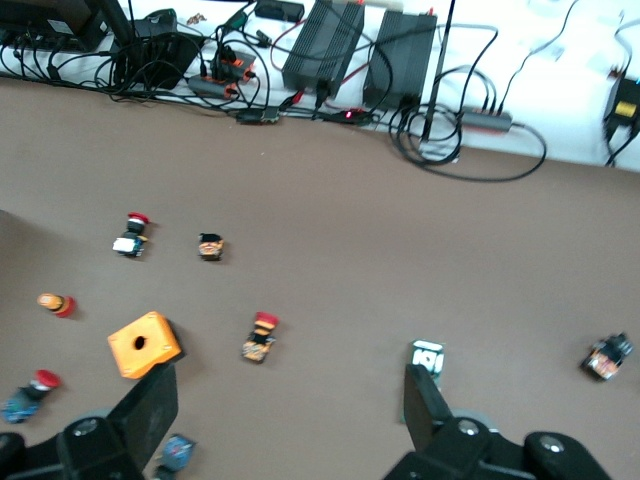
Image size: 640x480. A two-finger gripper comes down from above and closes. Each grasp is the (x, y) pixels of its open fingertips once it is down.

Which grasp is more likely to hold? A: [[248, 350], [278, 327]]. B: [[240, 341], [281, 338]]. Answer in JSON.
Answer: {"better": "B", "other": "too_narrow"}

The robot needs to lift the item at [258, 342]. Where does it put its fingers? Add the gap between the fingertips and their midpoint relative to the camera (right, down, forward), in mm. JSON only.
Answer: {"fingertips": [[247, 332], [279, 345]], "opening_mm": 58, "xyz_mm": [-96, 154, 632]}

